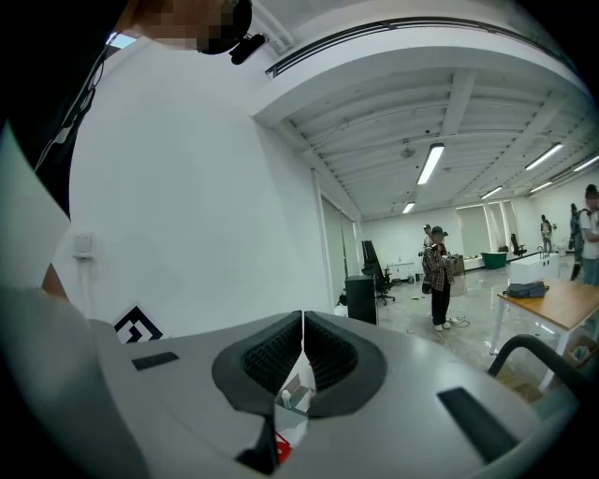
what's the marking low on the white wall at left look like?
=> It's a black diamond with a white angular line design inside.
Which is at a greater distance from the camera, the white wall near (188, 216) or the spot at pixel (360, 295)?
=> the spot at pixel (360, 295)
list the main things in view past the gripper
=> people, wooden-top table, office chair, black cabinet, ceiling lights, white walls
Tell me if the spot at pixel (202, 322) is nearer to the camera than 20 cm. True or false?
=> false
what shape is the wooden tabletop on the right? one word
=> rectangular
